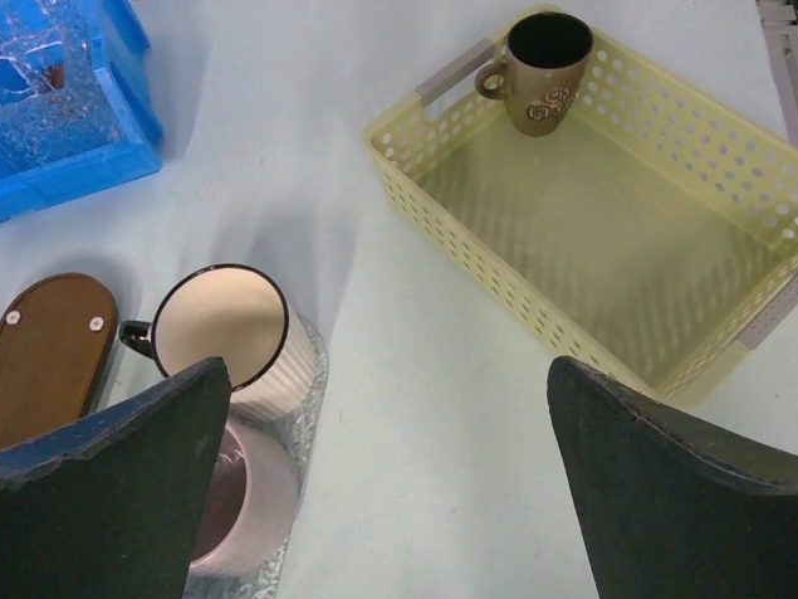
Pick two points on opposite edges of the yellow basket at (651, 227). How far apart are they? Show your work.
True span ≈ 29.4 cm
Opposite edges: (411, 94), (784, 314)
Apparent span = √((784 - 411)² + (314 - 94)²) = 433 px
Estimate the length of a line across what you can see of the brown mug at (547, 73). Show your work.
True span ≈ 6.9 cm
Opposite edges: (506, 43), (575, 94)
Apparent span = √((575 - 506)² + (94 - 43)²) = 86 px
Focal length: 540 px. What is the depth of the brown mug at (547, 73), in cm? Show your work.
Depth = focal length · true span / apparent span = 540 · 6.9 / 86 = 43.3 cm
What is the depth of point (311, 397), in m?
0.415
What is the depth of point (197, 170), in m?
0.520
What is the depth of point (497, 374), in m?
0.407
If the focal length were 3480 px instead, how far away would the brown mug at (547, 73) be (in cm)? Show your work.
Depth = focal length · true span / apparent span = 3480 · 6.9 / 86 = 279.2 cm
